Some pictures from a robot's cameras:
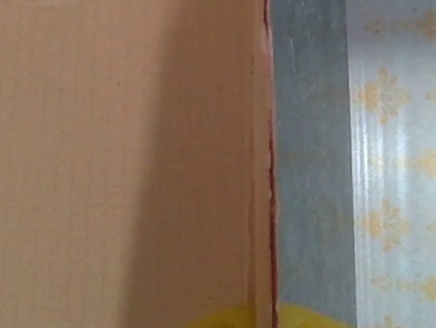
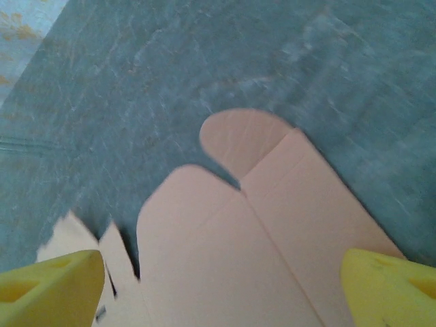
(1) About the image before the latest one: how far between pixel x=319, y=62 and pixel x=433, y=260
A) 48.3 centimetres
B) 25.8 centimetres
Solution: B
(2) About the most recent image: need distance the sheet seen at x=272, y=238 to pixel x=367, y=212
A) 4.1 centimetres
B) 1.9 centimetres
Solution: A
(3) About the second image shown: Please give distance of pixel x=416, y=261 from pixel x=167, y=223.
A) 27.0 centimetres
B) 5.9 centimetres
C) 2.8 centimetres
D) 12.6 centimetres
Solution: D
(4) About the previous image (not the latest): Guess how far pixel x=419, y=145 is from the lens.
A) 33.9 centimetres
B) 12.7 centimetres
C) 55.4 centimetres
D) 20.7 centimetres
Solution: C
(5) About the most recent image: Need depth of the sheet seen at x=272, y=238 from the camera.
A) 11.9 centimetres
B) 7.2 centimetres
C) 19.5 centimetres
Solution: A
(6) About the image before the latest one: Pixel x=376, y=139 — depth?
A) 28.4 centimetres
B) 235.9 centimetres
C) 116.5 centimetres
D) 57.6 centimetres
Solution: D
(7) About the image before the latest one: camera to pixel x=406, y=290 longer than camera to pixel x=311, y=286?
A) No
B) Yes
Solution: B
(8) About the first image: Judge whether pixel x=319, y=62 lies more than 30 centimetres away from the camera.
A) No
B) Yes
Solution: B
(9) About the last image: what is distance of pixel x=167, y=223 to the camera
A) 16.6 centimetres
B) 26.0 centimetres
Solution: A
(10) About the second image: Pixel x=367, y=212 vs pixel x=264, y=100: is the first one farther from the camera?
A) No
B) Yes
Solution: A
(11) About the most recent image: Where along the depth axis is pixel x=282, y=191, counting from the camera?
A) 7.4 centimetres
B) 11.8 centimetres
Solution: B
